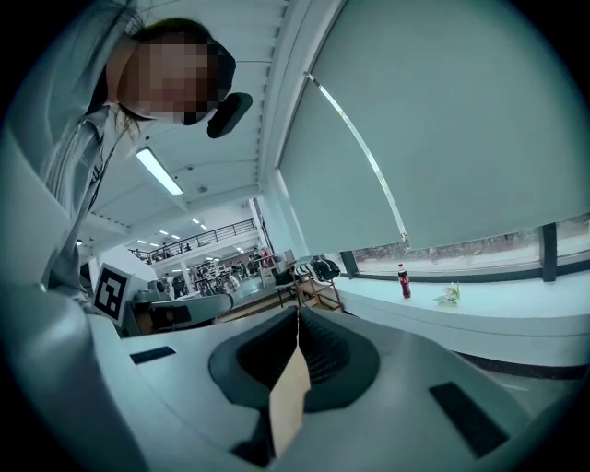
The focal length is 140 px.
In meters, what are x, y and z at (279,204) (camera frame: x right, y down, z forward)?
(-0.328, -0.659, 2.659)

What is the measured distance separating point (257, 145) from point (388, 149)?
2412 mm

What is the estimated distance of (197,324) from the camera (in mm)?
132

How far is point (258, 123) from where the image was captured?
1847 mm

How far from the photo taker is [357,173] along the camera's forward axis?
3.470 feet

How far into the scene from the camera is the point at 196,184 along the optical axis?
2612mm

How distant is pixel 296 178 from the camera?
2.14 m

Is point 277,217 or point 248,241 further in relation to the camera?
point 248,241

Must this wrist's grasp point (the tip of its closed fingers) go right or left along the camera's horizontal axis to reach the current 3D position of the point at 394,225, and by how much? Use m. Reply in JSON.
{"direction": "right", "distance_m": 0.718}

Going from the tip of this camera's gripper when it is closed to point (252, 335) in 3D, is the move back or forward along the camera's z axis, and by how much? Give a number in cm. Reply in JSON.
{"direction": "back", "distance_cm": 3.4}

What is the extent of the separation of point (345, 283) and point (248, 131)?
276.2 cm

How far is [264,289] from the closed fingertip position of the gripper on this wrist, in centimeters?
368.5

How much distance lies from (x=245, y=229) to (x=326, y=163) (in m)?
4.05

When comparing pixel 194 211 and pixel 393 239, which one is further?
pixel 194 211

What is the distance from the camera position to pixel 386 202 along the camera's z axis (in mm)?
890

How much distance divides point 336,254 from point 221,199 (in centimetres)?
315.1

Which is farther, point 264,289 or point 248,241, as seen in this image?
point 248,241

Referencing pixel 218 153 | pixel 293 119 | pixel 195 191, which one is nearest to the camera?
pixel 293 119

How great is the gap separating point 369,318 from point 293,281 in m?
1.48

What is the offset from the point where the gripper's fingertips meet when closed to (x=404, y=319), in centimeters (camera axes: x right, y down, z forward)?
(74.6, 50.8, 62.1)

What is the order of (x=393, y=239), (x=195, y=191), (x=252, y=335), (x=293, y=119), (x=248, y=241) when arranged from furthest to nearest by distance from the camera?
(x=248, y=241)
(x=195, y=191)
(x=293, y=119)
(x=393, y=239)
(x=252, y=335)

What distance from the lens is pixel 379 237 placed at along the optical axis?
3.419 feet

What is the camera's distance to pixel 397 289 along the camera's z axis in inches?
36.64

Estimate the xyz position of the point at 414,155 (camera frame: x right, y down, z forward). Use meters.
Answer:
(0.692, -0.485, 0.596)

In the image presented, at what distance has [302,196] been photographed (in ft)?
6.99

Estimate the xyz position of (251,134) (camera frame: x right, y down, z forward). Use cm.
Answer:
(-78.7, -180.2, 201.6)

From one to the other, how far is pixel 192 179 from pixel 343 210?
9.888 ft
